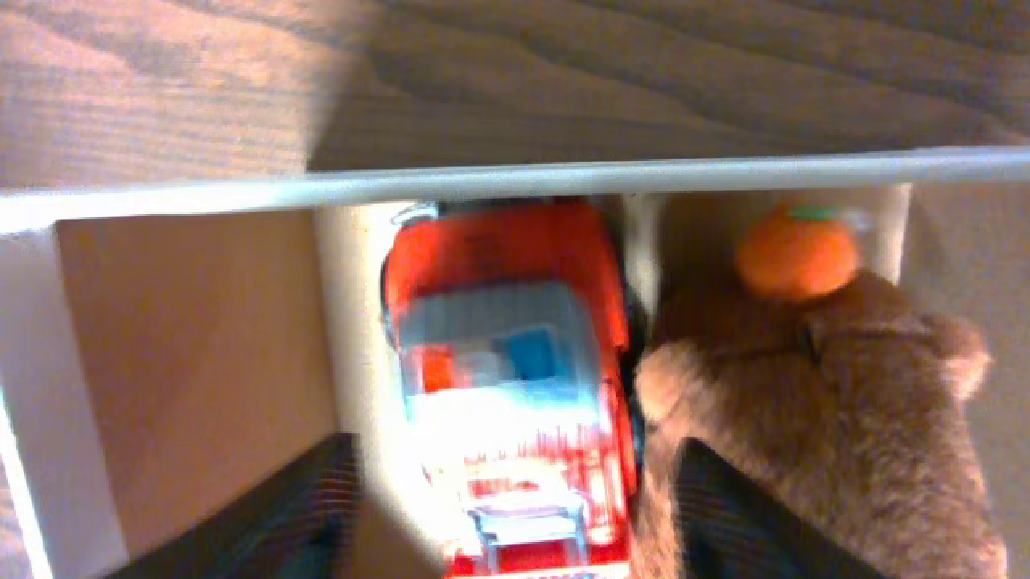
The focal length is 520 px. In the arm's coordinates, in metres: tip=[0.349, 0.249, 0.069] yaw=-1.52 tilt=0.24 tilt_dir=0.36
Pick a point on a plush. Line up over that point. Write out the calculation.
Plush: pixel (821, 380)
Where the gripper would land: (513, 449)
Offset right in the picture ≈ 0.065 m
Offset up in the picture ≈ 0.013 m
Picture right, in the arm's axes = (cos(yaw), sin(yaw)) = (cos(-1.52), sin(-1.52)) = (0.051, -0.999)
Picture up, in the arm's axes = (-sin(yaw), cos(yaw)) = (0.999, 0.051)
Move = offset right * picture right + offset up * picture up = 0.065 * (0.051, -0.999) + 0.013 * (0.999, 0.051) = (0.016, -0.064) m
Target = tip + move = (0.349, 0.249) + (0.016, -0.064) = (0.365, 0.185) m
Distance to move = sqrt(0.016^2 + (-0.064)^2) = 0.066 m
Already lined up (within 0.02 m)? 0.066 >= 0.02, so no
